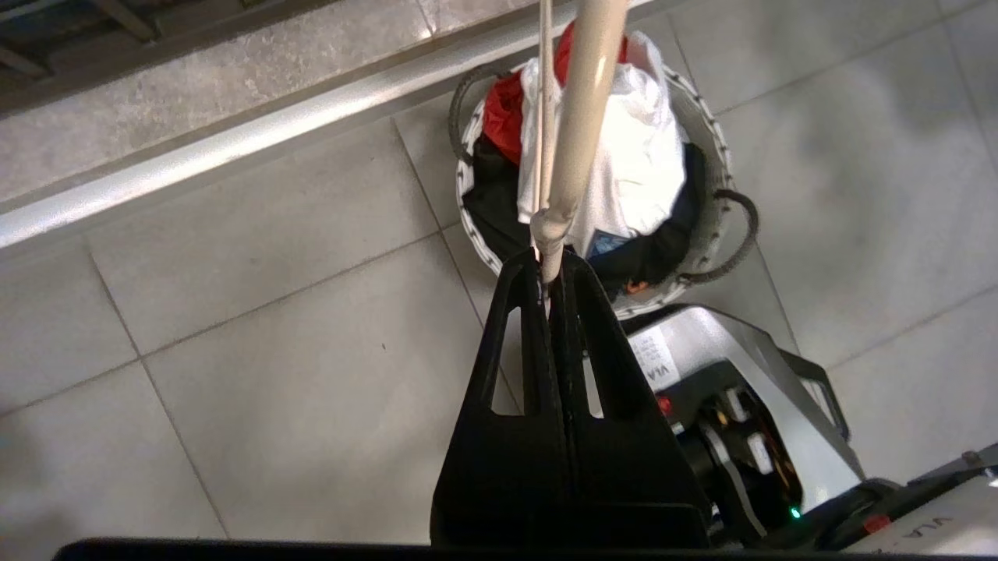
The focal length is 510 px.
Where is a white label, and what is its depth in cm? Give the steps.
Location: (649, 347)
Edges: (642, 331), (667, 386)
Apparent size = √((667 - 642)² + (386 - 331)²) = 60 px
True size ≈ 9.7 cm
Distance = focal length × true size / apparent size = 510 × 9.7 / 60 = 82.5 cm
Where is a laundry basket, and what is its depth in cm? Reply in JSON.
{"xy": [698, 269], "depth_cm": 69.0}
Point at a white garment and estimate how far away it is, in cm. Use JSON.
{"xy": [639, 174], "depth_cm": 54.4}
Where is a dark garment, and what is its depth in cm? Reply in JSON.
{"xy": [490, 199], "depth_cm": 66.5}
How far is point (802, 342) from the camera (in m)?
1.087
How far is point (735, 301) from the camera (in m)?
1.064
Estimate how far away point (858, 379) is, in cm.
111.0
